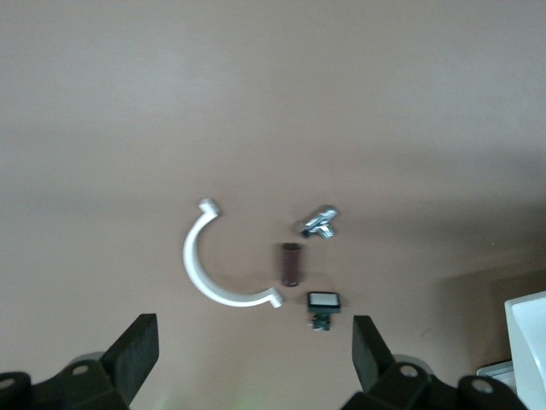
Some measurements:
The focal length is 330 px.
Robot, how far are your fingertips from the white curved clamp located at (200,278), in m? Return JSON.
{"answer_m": 0.370}

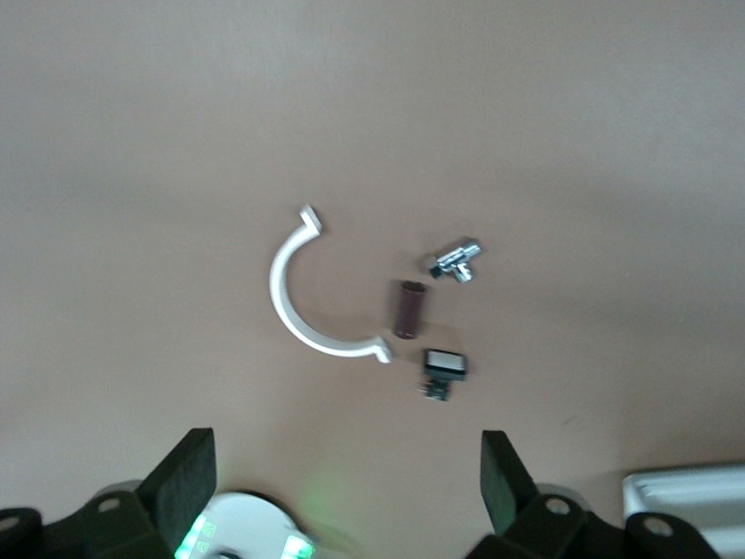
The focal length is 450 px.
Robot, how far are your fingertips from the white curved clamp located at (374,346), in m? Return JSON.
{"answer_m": 0.370}

